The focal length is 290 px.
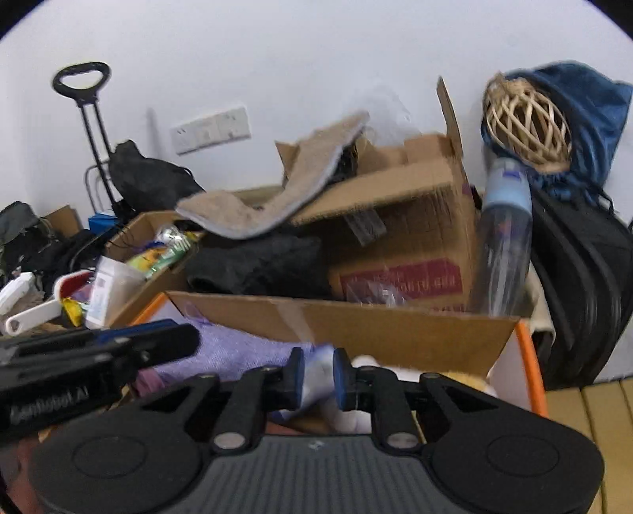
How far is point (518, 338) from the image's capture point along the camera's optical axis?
0.163 metres

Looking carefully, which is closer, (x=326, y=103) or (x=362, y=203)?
(x=362, y=203)

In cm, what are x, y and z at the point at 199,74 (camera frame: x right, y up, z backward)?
(-31.4, 56.2, -58.8)

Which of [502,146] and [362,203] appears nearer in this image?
[362,203]

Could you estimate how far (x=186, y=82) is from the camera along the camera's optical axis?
0.606 m

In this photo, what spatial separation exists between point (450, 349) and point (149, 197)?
0.654 metres

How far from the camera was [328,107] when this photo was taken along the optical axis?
23.51 inches

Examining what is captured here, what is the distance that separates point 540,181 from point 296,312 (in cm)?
51.5

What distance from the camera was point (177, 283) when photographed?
0.352 meters

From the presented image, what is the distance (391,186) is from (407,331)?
0.148 meters

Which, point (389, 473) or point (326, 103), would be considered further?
point (326, 103)

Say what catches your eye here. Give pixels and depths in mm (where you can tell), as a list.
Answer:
- tissue pack (317, 376)
- cardboard box (356, 322): 216 mm
- purple cloth (237, 352): 244 mm

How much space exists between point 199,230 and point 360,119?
0.327 meters

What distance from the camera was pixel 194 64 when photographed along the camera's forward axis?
570 millimetres

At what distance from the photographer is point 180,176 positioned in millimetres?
607

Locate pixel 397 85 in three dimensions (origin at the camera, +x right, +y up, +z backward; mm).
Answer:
(178, 444, -528)

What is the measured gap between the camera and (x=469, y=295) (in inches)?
12.39

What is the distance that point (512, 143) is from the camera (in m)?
0.422
